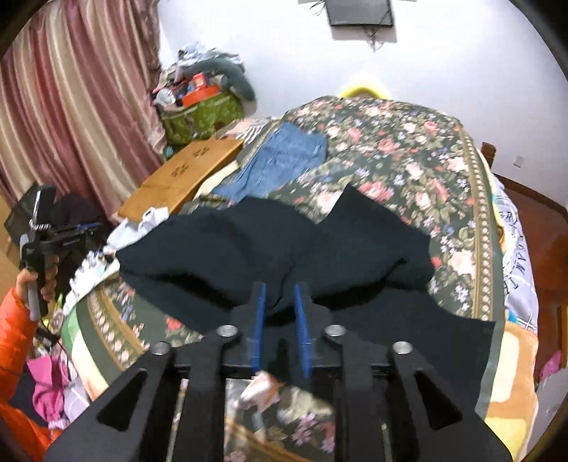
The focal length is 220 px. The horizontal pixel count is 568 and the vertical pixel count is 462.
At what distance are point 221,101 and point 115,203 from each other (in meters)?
1.12

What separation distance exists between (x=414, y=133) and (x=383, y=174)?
0.949 ft

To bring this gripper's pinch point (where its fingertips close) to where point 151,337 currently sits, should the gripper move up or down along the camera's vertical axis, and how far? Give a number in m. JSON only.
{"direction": "down", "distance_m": 0.063}

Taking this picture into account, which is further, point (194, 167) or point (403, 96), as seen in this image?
point (403, 96)

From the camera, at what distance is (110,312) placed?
7.83 inches

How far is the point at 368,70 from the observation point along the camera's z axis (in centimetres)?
102.0

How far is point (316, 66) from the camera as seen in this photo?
1.15 m

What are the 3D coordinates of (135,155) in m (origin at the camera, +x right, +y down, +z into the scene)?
(-1.120, -0.634, 1.382)

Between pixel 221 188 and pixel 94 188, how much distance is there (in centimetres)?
131.4

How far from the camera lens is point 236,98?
152.9 cm

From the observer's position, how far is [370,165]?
39.0 cm

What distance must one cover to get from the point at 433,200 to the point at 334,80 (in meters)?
1.30

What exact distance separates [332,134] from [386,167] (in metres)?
0.32

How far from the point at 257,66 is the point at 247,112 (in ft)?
1.45

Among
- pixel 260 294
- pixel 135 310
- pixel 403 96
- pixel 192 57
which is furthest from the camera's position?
pixel 192 57

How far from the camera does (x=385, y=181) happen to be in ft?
1.18

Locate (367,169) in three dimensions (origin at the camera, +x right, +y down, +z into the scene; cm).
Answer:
(17.3, -12.8, 38.7)

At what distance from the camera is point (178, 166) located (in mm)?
809

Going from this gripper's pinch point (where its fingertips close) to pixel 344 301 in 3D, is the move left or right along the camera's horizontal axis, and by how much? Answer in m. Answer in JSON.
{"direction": "right", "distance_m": 0.067}

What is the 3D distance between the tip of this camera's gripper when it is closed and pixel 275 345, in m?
0.07

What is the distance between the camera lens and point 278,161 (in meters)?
0.60

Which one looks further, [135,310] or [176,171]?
[176,171]

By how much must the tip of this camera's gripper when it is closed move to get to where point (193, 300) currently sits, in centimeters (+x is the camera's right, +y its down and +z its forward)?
(-8.9, 3.1, 8.2)

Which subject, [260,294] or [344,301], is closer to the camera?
[260,294]

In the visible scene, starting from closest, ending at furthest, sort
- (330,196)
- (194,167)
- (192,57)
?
(330,196) < (194,167) < (192,57)

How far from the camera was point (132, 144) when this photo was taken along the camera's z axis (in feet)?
4.40

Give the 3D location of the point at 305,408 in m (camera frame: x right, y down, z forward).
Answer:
(0.021, 0.130, 0.126)
